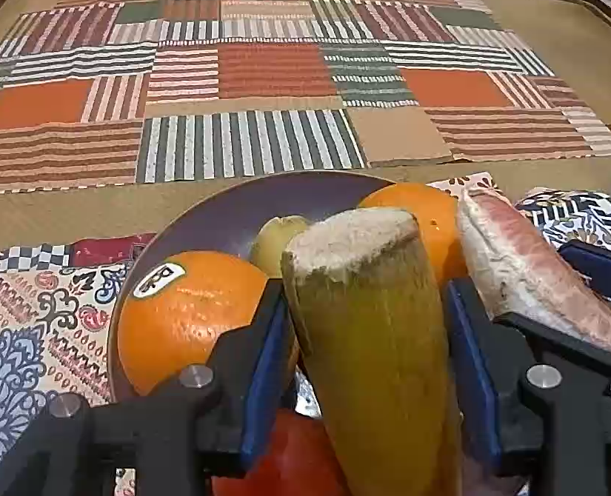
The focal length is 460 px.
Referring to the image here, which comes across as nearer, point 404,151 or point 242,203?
point 242,203

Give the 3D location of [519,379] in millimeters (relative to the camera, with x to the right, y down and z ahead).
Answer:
(38, 26, 76)

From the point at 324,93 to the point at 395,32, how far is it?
0.29 metres

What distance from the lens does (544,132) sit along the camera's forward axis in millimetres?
660

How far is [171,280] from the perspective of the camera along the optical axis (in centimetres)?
15.2

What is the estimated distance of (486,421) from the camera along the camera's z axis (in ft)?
0.23

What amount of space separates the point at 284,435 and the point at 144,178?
1.494 feet

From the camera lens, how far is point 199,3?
83.3cm

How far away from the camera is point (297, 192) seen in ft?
0.79

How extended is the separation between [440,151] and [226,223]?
452mm

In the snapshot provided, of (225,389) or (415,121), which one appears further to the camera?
(415,121)

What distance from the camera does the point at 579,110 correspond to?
72.4cm

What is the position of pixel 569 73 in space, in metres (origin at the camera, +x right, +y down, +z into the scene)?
(0.572, -0.368, 0.817)

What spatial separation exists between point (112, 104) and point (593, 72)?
1006 mm

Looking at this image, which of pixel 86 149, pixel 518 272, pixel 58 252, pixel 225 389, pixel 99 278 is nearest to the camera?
pixel 225 389

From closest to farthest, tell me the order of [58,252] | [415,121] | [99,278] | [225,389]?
[225,389]
[99,278]
[58,252]
[415,121]

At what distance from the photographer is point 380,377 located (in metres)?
0.10

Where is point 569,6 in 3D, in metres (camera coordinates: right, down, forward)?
(0.858, -0.777, 1.154)

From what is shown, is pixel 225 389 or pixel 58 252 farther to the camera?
pixel 58 252

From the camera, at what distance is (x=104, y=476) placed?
0.07m

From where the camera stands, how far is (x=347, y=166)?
56.5cm

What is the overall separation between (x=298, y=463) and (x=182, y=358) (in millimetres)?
48

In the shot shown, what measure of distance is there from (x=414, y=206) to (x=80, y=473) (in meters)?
0.16
